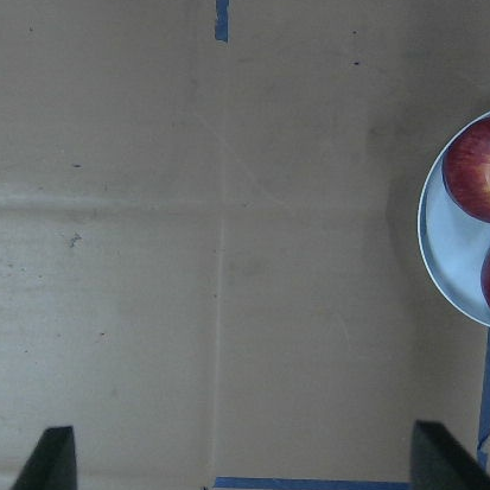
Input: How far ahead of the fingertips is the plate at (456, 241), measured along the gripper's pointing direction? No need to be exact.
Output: 11 inches.
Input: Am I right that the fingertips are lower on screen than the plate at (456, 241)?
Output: Yes.
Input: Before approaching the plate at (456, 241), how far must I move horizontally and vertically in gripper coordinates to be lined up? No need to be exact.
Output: Right 8 inches, then up 1 inch.
